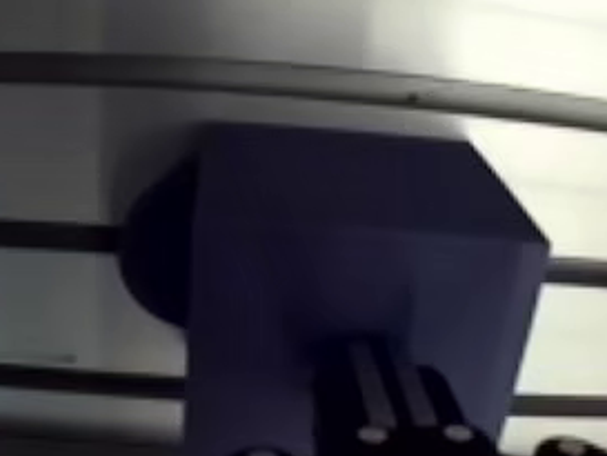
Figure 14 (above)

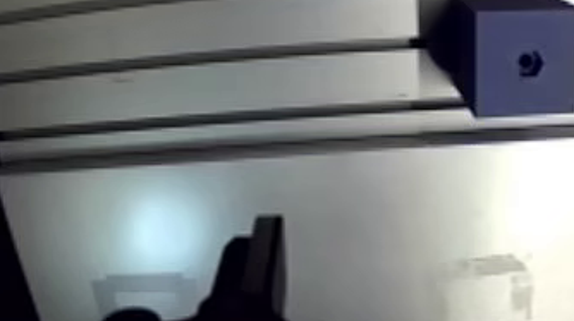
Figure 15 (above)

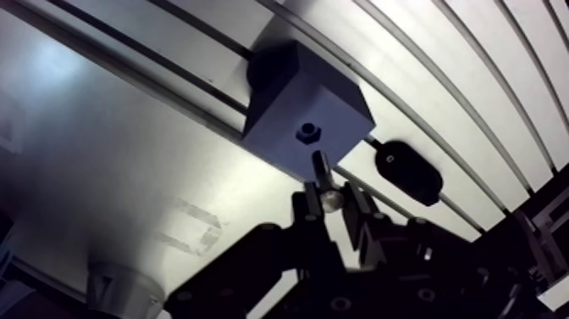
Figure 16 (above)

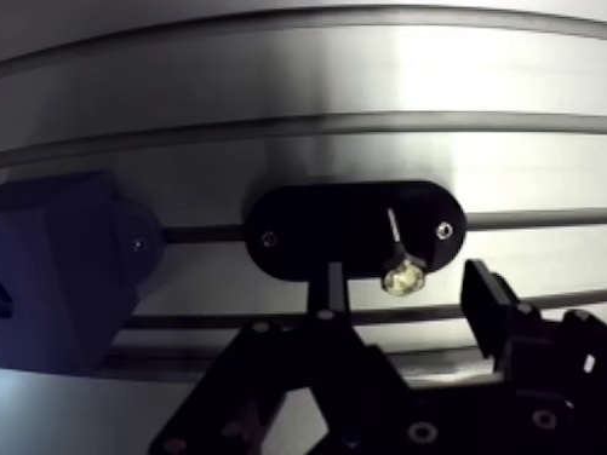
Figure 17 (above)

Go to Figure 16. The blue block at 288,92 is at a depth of 0.224 metres.
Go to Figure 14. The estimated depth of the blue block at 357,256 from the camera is 0.173 metres.
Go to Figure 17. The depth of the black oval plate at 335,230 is 0.209 metres.
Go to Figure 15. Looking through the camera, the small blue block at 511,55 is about 0.415 metres away.
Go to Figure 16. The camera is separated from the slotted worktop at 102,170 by 0.354 metres.
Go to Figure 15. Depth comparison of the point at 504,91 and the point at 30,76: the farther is the point at 30,76.
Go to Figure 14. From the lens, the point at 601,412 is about 0.283 metres away.
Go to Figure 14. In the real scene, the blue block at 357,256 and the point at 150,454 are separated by 0.135 metres, point to point.
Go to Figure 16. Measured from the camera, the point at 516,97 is 0.289 metres away.
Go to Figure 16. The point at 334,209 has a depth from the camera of 0.171 metres.
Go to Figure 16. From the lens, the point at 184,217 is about 0.396 metres away.
